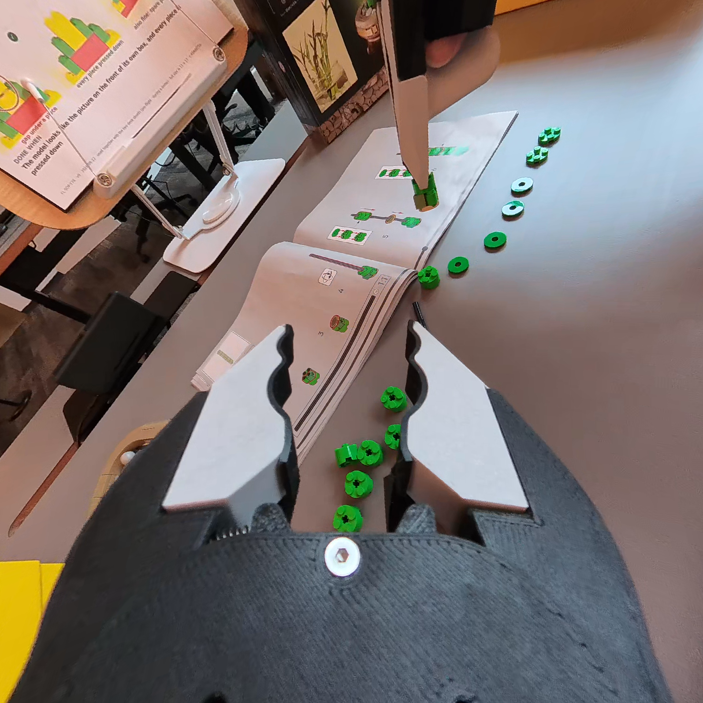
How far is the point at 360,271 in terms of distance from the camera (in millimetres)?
261

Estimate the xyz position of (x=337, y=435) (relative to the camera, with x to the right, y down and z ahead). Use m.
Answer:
(-0.011, 0.062, 0.219)

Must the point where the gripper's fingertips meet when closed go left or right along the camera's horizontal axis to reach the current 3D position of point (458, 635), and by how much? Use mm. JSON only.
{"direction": "right", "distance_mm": 16}

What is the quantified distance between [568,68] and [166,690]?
1.491 ft

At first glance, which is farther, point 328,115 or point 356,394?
point 328,115

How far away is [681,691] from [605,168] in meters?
0.29

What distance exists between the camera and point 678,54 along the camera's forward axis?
0.23 m

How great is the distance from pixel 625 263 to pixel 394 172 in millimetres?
236

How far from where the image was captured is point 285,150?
479 mm

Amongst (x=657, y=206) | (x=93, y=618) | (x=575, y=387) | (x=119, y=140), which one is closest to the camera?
(x=93, y=618)

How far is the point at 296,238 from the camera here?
13.65 inches

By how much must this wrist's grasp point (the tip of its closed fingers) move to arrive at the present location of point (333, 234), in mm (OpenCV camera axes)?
(-19, -111, 164)

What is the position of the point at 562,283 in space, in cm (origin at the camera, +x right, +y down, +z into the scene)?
(13.9, -4.5, 19.5)

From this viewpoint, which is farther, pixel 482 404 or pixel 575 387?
pixel 575 387

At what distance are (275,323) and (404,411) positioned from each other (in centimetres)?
16.5

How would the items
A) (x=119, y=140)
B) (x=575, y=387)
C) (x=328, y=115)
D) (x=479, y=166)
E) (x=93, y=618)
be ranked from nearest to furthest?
(x=93, y=618) < (x=575, y=387) < (x=479, y=166) < (x=119, y=140) < (x=328, y=115)

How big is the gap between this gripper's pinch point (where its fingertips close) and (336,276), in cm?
13.2

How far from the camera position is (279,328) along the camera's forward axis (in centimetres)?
12.5

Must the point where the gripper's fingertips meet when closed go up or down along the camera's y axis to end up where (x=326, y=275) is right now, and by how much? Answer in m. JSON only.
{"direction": "up", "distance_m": 0.057}

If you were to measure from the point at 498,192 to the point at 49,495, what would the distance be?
576mm

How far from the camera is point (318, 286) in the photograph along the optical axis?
10.98 inches

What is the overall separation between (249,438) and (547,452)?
75mm

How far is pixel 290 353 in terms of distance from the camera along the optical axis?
0.425 feet

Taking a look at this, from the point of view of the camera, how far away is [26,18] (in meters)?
0.26

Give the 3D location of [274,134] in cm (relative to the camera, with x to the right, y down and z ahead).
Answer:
(-13.9, -38.9, 53.0)

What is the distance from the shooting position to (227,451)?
73mm

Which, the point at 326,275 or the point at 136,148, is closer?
the point at 326,275
